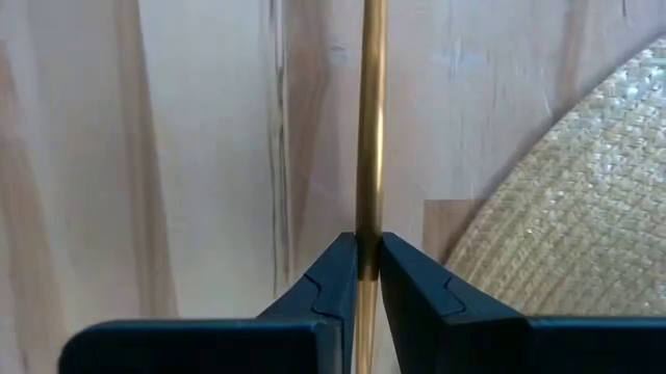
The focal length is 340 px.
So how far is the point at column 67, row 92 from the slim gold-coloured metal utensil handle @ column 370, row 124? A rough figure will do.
4 inches

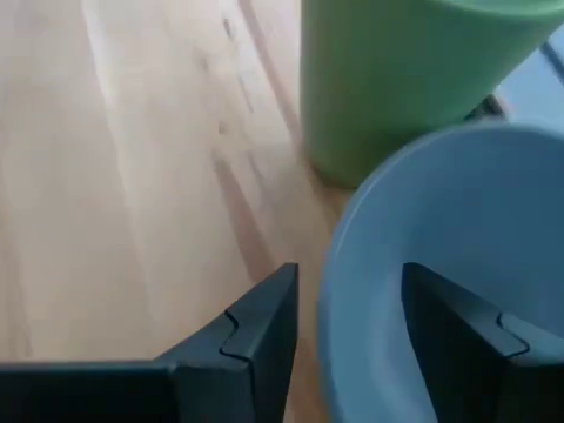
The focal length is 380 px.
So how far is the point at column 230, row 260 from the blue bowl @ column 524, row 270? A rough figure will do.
5 inches

